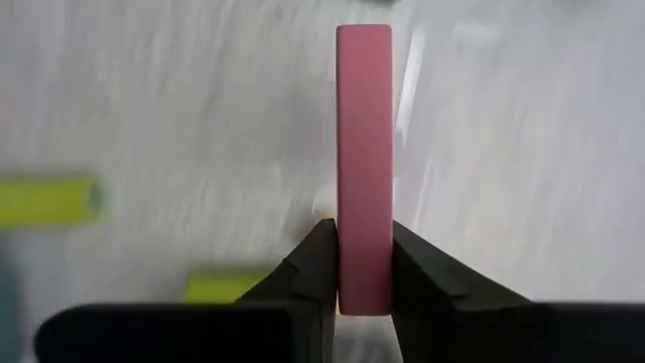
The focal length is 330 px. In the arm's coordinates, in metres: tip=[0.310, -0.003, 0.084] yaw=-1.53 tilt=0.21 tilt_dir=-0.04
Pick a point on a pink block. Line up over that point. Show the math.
Pink block: at (364, 166)
Where the gripper would land: (354, 238)
Error right in the image ≈ -0.001 m
Error up in the image ≈ 0.026 m
Image right, in the arm's axes = (cos(yaw), sin(yaw)) = (cos(-1.53), sin(-1.53)) = (0.041, -0.999)
Image up, in the arm's axes = (-sin(yaw), cos(yaw)) = (0.999, 0.041)
Move = error right × image right + error up × image up = -0.001 × (0.041, -0.999) + 0.026 × (0.999, 0.041) = (0.026, 0.002) m
Goal = tip + move = (0.310, -0.003) + (0.026, 0.002) = (0.336, -0.001) m
Distance to move = √(0.026² + 0.002²) = 0.026 m
Already lined up (within 0.02 m)? 0.026 ≥ 0.02, so no
